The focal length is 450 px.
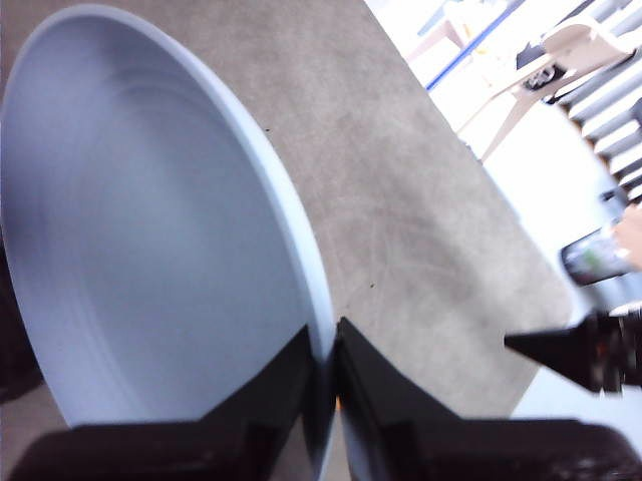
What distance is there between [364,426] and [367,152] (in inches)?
25.40

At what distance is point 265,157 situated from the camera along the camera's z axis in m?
0.111

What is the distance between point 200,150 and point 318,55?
645mm

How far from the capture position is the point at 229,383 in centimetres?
17.7

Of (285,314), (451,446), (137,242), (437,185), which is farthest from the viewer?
(437,185)

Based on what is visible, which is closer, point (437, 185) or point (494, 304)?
point (494, 304)

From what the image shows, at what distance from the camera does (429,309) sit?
2.063 feet

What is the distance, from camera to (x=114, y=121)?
18.2 cm

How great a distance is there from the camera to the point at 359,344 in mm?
111

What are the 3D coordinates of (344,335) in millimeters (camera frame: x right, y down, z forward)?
(4, 24, 116)

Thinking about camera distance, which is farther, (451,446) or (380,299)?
(380,299)

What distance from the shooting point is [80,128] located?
19.2 centimetres

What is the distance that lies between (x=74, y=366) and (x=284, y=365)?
0.166 m

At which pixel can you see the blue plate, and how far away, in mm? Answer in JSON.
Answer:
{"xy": [150, 241], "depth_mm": 191}

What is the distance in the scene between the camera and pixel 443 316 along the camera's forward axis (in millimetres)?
636

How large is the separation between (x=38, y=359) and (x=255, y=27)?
1.998ft

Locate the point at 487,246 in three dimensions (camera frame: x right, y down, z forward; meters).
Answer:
(0.262, 0.008, 0.755)

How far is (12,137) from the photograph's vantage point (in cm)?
20.2
